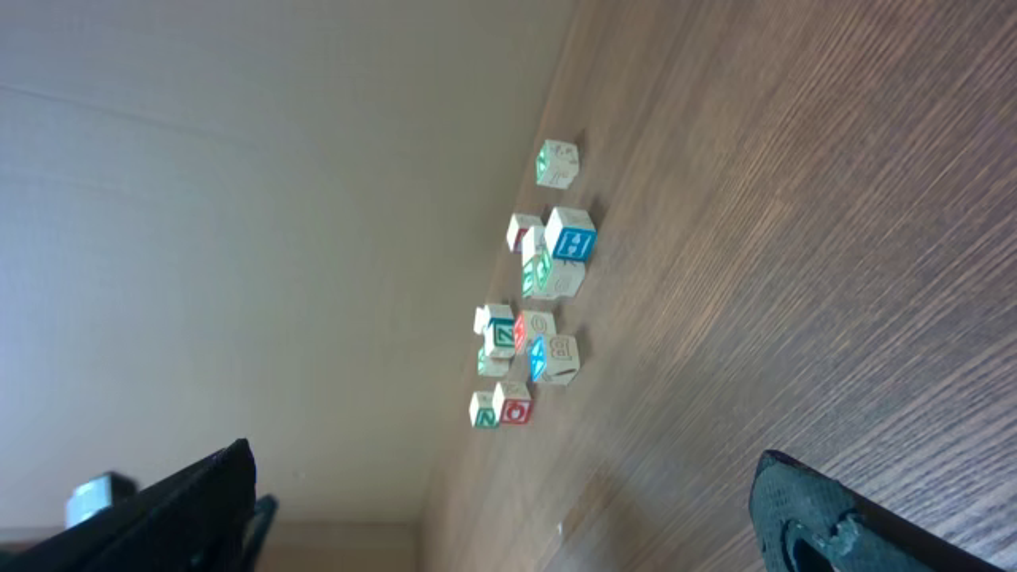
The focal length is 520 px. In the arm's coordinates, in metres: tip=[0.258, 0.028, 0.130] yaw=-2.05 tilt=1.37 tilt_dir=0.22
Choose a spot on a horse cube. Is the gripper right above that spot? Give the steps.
Horse cube: at (514, 402)
Going straight down, the gripper lands: right of the picture
Offset right in the picture: about -0.377 m
Offset up in the picture: about 0.090 m
Picture right, in the arm's axes = (cos(yaw), sin(yaw)) = (cos(-2.05), sin(-2.05)) = (-0.461, -0.887)
Picture up, in the arm's axes = (-sin(yaw), cos(yaw)) = (0.887, -0.461)
Move = offset right * picture right + offset up * picture up = -0.377 * (-0.461, -0.887) + 0.090 * (0.887, -0.461) = (0.254, 0.293) m
Target = tip + move = (0.258, 0.028) + (0.254, 0.293) = (0.512, 0.321) m
Distance to move = sqrt(0.254^2 + 0.293^2) = 0.388 m
Lined up (within 0.02 m)? 0.388 >= 0.02, so no
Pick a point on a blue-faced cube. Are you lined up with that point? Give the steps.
Blue-faced cube: at (569, 232)
Going straight down, the gripper lands: right of the picture
Offset right in the picture: about -0.222 m
Offset up in the picture: about 0.192 m
Picture right, in the arm's axes = (cos(yaw), sin(yaw)) = (cos(-2.05), sin(-2.05)) = (-0.461, -0.887)
Picture up, in the arm's axes = (-sin(yaw), cos(yaw)) = (0.887, -0.461)
Move = offset right * picture right + offset up * picture up = -0.222 * (-0.461, -0.887) + 0.192 * (0.887, -0.461) = (0.273, 0.108) m
Target = tip + move = (0.258, 0.028) + (0.273, 0.108) = (0.531, 0.136) m
Distance to move = sqrt(0.273^2 + 0.108^2) = 0.294 m
Lined up (within 0.02 m)? 0.294 >= 0.02, so no
